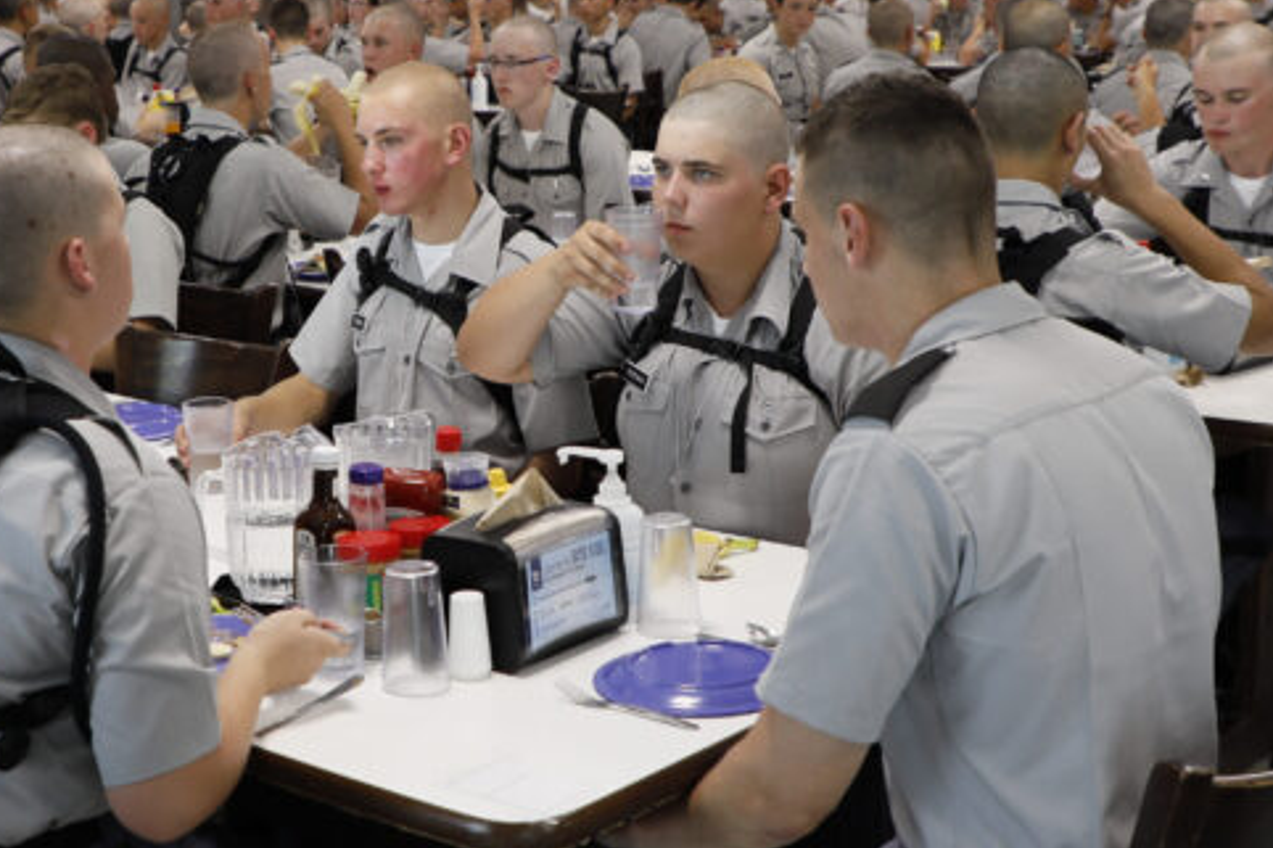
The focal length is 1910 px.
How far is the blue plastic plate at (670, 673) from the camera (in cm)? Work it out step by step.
Edge pixels: (592, 677), (762, 677)
Actual span ~ 19.1 cm
Span in the image = 762 - 592 = 170 px
Distance from the camera = focal length * actual span / span in the image = 1910 * 19.1 / 170 = 214.6 cm
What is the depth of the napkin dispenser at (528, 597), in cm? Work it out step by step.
Edge pixels: (442, 591), (616, 517)
Actual span ~ 22.0 cm
Span in the image = sqrt((616 - 442)**2 + (591 - 517)**2) = 189 px
Distance from the camera = focal length * actual span / span in the image = 1910 * 22.0 / 189 = 222.3 cm
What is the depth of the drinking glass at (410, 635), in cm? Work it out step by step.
Edge pixels: (414, 558), (414, 695)
Actual span ~ 15.6 cm
Span in the image = 695 - 558 = 137 px
Distance from the camera = focal length * actual span / span in the image = 1910 * 15.6 / 137 = 217.5 cm
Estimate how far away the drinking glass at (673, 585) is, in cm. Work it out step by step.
Edge pixels: (669, 513), (669, 641)
Actual span ~ 15.8 cm
Span in the image = 641 - 513 = 128 px
Distance from the camera = focal length * actual span / span in the image = 1910 * 15.8 / 128 = 235.8 cm
